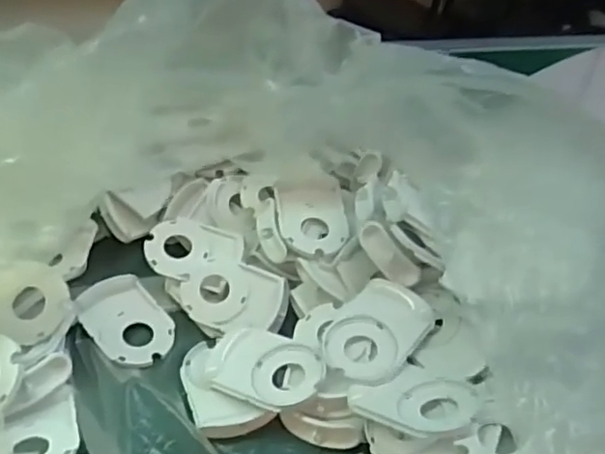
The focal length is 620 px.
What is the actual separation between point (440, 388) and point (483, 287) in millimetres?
73

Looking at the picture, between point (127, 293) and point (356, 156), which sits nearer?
point (127, 293)

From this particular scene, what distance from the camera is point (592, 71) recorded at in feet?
2.64

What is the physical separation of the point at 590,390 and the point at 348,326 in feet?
0.54

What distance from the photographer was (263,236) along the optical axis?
51.5cm

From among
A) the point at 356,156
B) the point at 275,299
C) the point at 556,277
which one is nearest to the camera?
the point at 556,277

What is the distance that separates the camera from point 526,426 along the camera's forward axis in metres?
0.33

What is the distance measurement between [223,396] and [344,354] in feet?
0.29

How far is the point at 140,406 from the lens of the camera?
1.336 feet

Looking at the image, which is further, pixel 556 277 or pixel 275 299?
pixel 275 299

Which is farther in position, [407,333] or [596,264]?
[407,333]

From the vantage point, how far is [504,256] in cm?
40.5

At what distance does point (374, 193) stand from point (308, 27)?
160 millimetres

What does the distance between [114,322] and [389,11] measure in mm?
1444

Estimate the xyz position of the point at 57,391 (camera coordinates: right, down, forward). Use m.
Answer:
(-0.165, 0.111, 0.418)

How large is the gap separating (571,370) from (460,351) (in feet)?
0.31

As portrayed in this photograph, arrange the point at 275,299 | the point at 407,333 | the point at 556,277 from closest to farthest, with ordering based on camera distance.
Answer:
the point at 556,277, the point at 407,333, the point at 275,299

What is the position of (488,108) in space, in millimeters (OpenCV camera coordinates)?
(144, -92, 481)

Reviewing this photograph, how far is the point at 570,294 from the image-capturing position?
1.251 feet

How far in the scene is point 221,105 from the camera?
582 mm

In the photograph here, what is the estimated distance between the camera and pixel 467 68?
0.43 m

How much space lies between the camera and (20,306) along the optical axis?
0.45 metres

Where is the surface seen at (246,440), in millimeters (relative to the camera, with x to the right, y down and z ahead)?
(-38, 147, 428)
